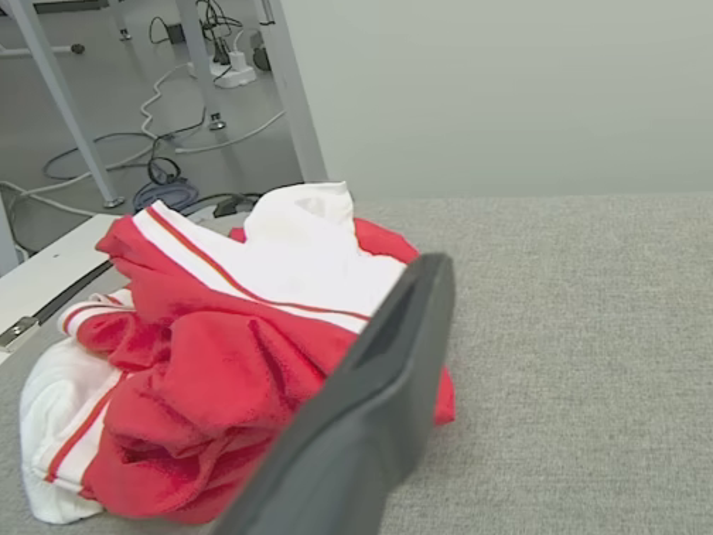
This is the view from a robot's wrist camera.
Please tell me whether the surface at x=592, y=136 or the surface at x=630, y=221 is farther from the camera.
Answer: The surface at x=592, y=136.
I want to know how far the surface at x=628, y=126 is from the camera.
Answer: 64.2 cm.
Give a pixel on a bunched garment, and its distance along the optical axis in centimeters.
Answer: x=222, y=365, 27.5 cm
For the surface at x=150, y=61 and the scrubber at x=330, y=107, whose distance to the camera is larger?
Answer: No scrubber in view.
